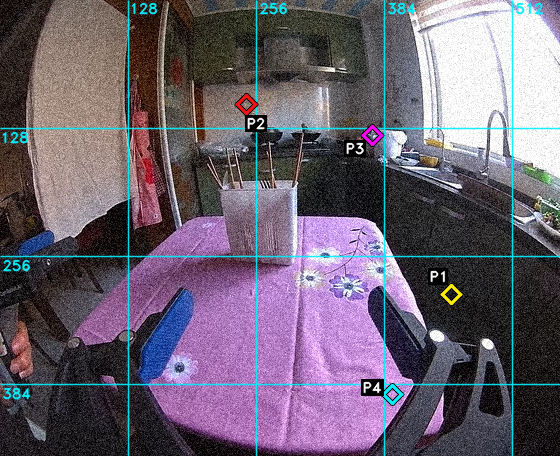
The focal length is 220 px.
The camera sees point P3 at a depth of 1.4 meters.
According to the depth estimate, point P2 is 2.1 meters from the camera.
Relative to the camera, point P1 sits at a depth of 0.6 meters.
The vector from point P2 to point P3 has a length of 1.4 meters.
